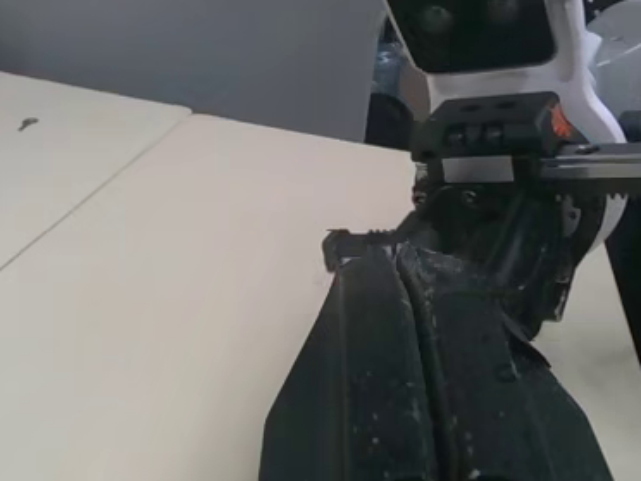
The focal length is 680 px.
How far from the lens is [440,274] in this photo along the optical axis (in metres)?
0.08

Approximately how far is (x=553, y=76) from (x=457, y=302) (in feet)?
0.39

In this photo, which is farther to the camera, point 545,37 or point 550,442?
point 545,37

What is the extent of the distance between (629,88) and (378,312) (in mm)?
205

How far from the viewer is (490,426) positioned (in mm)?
62

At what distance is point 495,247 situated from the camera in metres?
0.17

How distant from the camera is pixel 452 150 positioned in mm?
184

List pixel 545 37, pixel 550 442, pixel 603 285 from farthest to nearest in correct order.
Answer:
pixel 603 285 → pixel 545 37 → pixel 550 442

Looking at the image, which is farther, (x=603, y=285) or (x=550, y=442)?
(x=603, y=285)

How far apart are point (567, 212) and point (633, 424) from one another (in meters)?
0.22

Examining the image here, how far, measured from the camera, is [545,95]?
7.06 inches

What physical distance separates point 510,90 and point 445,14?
0.03 meters

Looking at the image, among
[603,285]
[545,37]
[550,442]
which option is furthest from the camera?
[603,285]

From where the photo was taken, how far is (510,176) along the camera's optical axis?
0.18 m

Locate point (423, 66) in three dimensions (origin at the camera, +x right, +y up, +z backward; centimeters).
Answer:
(2.8, 4.7, -18.2)

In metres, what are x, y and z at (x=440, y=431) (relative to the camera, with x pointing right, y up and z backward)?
(0.011, -0.018, -0.063)

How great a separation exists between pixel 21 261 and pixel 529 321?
353 millimetres

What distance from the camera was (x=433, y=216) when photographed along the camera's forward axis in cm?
18.7

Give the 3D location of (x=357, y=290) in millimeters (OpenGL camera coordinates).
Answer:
(4, -6, -81)

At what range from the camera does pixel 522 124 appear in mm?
176

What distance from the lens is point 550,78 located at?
176mm
